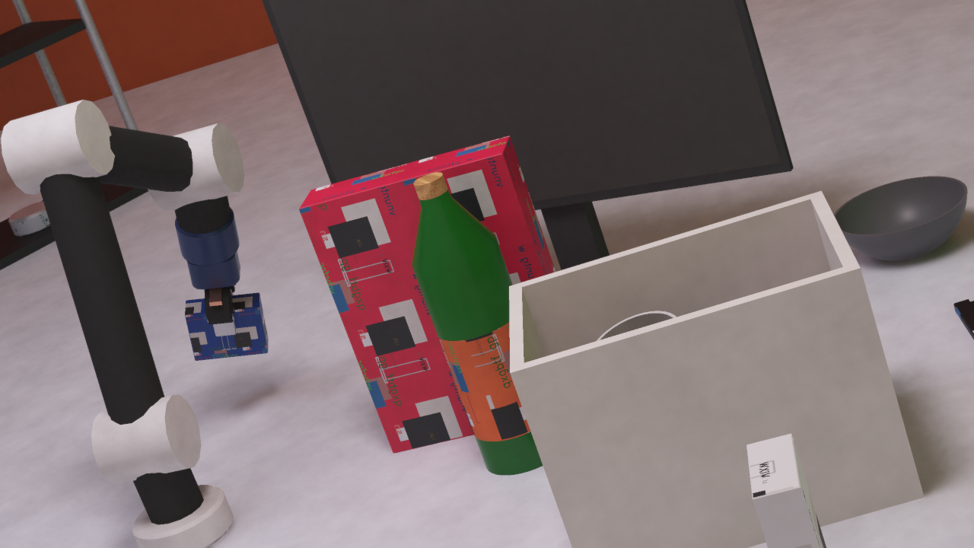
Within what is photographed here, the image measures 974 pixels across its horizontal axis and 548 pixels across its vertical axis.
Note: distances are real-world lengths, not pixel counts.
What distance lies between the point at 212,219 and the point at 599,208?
0.64m

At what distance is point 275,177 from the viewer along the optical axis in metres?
3.24

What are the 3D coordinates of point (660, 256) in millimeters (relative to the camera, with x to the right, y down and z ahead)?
(159, -16, 1731)

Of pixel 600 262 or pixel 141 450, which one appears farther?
pixel 141 450

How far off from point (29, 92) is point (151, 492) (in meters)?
2.60

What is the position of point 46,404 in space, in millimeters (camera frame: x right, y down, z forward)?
(-598, 177, 2553)

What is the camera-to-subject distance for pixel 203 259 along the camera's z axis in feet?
7.00

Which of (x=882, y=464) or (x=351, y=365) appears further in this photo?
(x=351, y=365)

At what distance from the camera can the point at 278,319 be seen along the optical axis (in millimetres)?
2564

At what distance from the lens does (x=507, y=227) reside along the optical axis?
191.7cm

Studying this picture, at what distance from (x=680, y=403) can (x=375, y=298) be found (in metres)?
0.49

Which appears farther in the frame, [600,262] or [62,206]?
[62,206]

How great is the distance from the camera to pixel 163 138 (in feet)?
6.67

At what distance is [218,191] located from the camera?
6.786 feet

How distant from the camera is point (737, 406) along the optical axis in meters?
1.58

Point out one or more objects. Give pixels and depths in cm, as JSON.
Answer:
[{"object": "box", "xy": [229, 345], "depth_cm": 224.4}, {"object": "bowl", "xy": [902, 214], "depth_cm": 214.2}]

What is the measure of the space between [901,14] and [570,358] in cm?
155.4

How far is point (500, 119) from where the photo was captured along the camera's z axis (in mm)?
2177
